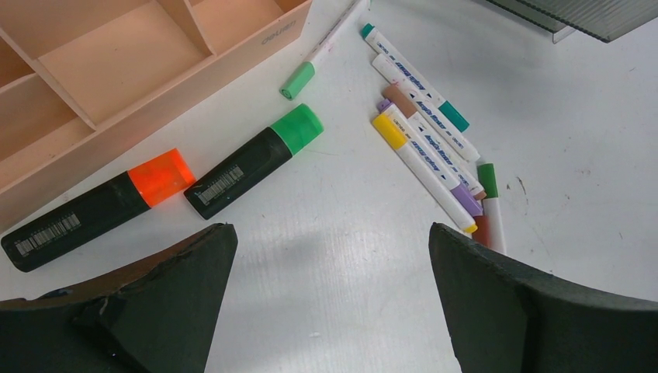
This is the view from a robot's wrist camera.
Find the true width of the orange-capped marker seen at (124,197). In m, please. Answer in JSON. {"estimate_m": 0.026}
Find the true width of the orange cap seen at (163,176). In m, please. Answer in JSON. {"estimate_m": 0.032}
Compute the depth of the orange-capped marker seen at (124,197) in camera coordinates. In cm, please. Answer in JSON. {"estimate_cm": 20.1}
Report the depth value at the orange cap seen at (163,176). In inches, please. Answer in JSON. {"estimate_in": 8.3}
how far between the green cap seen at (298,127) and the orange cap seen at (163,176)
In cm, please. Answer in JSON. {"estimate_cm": 9.4}
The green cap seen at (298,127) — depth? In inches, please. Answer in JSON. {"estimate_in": 9.5}
